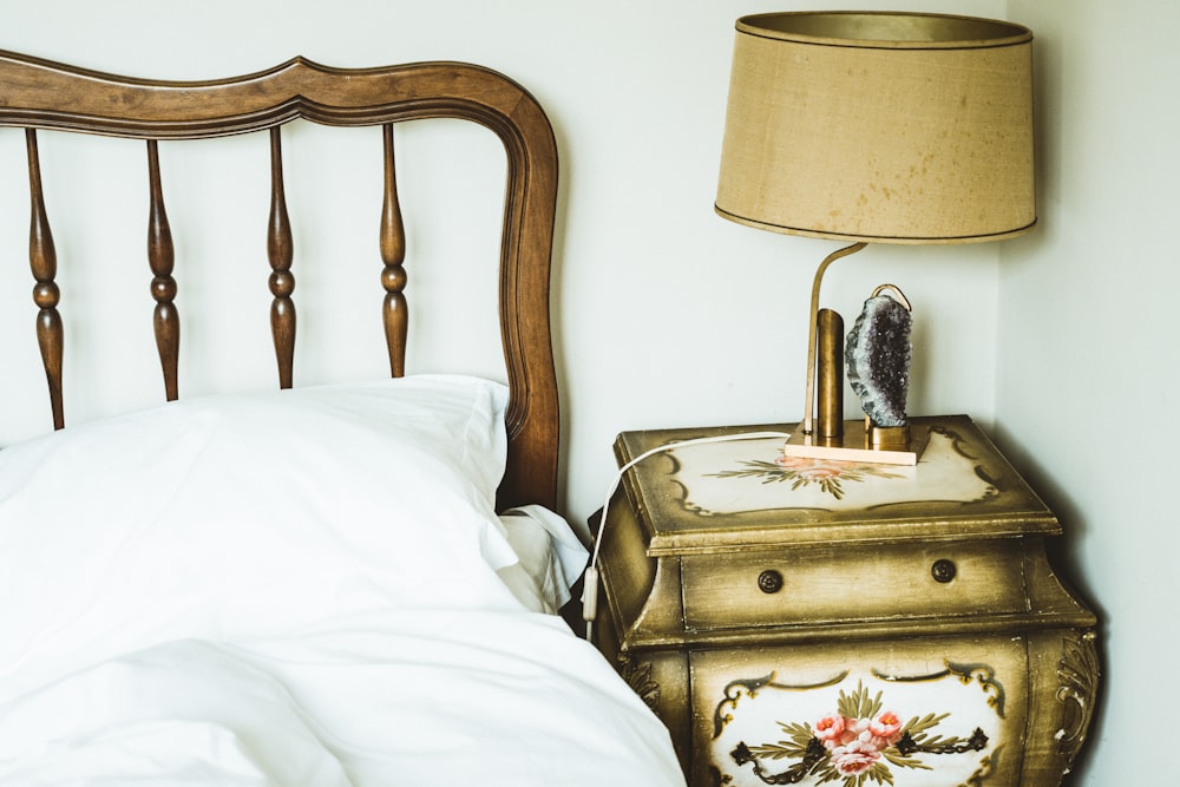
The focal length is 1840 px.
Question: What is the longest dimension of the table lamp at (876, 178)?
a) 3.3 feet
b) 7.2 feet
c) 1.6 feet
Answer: c

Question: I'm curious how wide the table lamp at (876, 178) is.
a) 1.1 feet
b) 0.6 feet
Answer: a

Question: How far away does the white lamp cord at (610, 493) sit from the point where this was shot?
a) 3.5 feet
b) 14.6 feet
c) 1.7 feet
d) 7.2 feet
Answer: d

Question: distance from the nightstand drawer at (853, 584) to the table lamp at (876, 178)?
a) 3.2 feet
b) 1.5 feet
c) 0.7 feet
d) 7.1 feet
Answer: b

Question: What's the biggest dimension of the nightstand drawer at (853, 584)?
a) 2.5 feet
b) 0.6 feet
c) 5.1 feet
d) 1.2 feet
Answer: d

